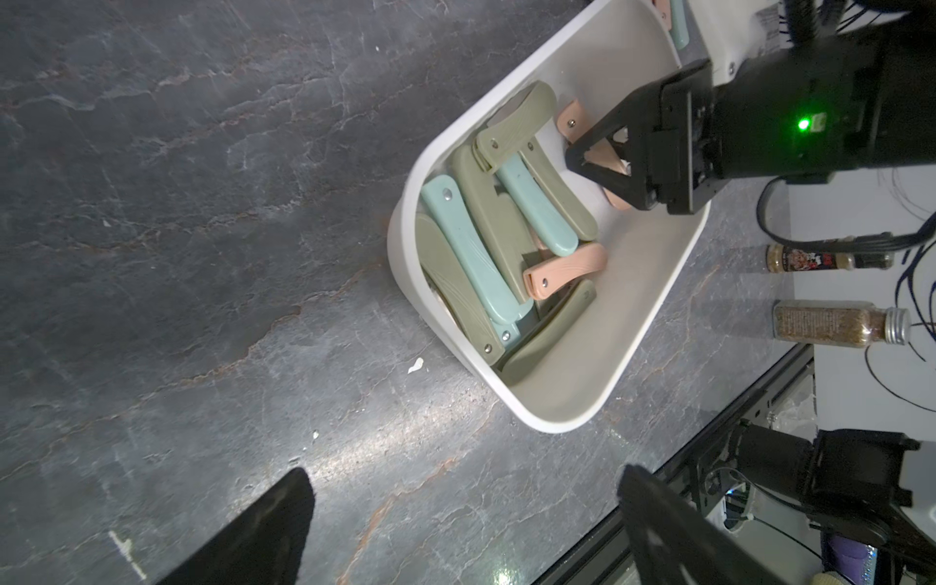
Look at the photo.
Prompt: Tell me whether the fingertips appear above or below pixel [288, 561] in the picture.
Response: above

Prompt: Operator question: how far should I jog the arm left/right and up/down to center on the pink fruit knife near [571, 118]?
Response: right by 0.081m; up by 0.088m

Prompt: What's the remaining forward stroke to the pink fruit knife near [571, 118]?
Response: ~0.215m

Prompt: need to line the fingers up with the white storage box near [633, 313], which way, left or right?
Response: right

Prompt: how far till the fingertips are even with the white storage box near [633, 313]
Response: ~0.126m

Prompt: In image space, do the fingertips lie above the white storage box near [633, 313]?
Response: no

